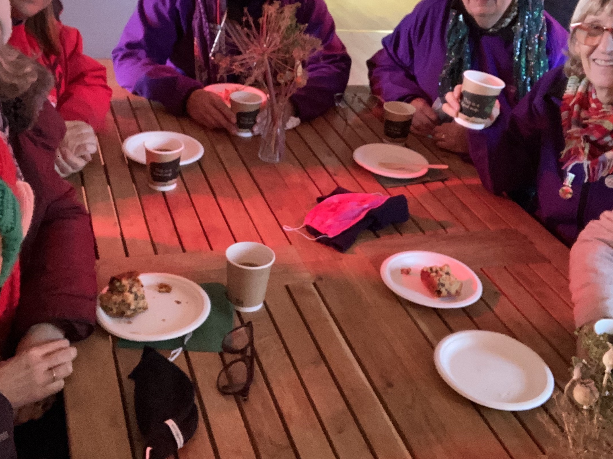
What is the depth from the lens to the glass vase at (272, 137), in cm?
201.6
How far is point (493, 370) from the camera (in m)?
1.308
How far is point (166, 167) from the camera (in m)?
1.793
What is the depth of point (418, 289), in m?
1.545
